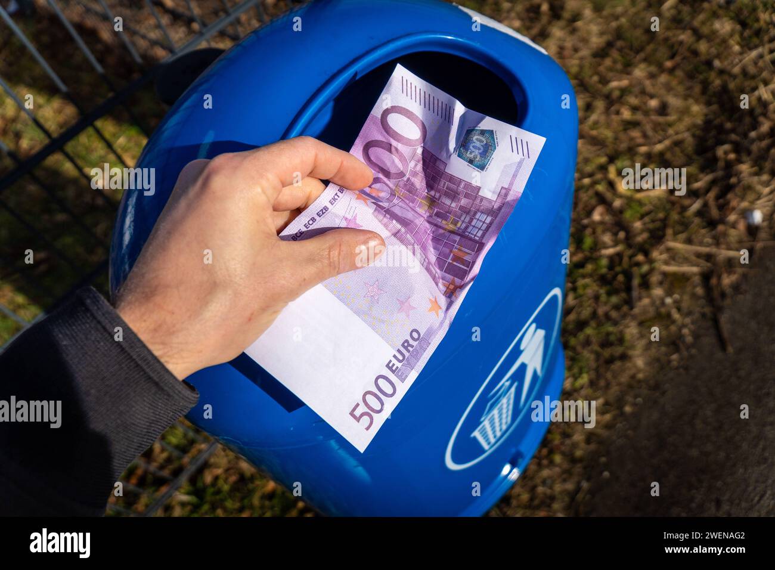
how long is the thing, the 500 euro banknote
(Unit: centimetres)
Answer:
15.0 cm
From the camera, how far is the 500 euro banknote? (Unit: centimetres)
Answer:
35.4 cm
